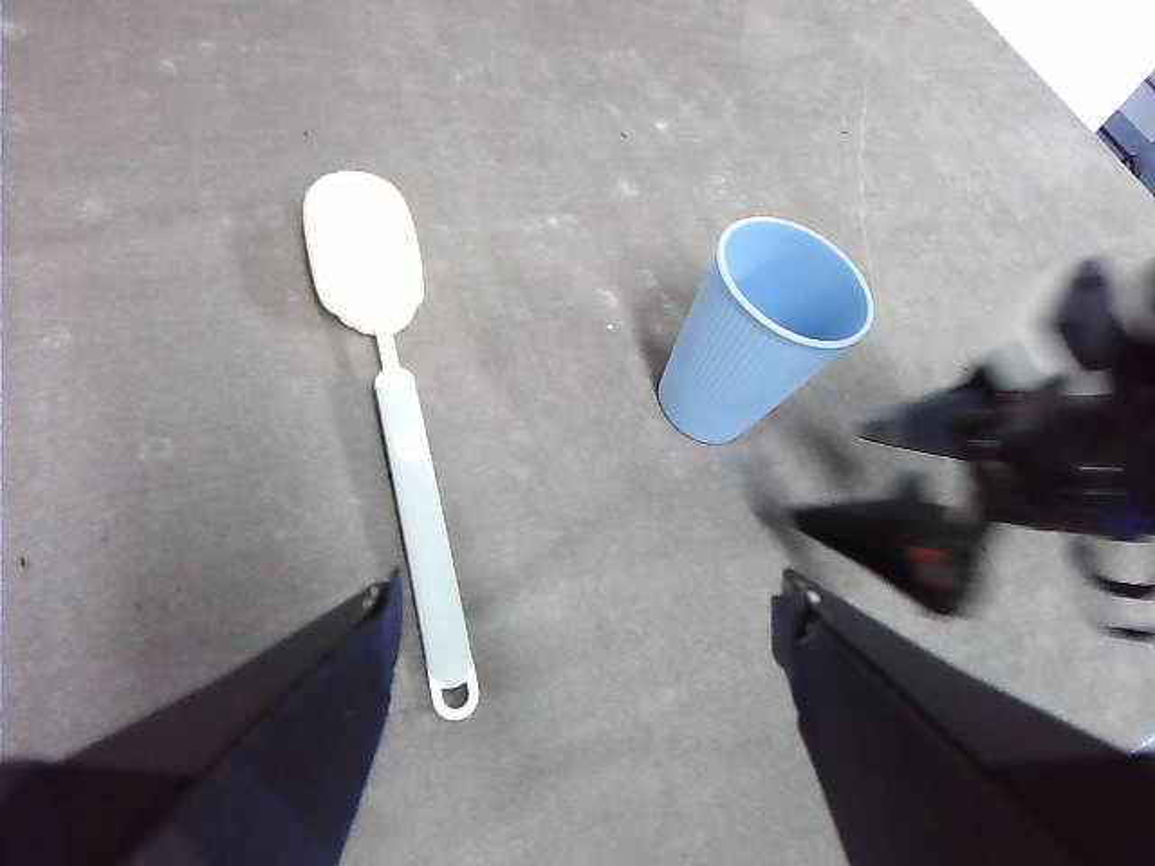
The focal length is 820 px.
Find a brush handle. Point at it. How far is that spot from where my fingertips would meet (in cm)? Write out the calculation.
Where the fingertips would meet: at (598, 631), depth ≈ 12.3 cm
Brush handle: at (452, 672), depth ≈ 34.3 cm
Forward = object depth − fingertip depth = 34.3 − 12.3 = 22.0 cm
Right of the fingertips ≈ -5.9 cm
Down from the fingertips ≈ 7.0 cm
Total distance = √(forward² + right² + down²) = √(22.0² + (-5.9)² + 7.0²) = 23.8 cm
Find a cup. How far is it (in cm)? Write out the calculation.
Pixel: (784, 302)
Edges: (658, 392), (837, 248)
Apparent size = √((837 − 658)² + (392 − 248)²) = 230 px
Real size ≈ 12.1 cm
Depth = focal length × real size / apparent size = 820 × 12.1 / 230 = 43.1 cm
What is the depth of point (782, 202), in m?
0.629
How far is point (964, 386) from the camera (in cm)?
38.5
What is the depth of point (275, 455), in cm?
37.7
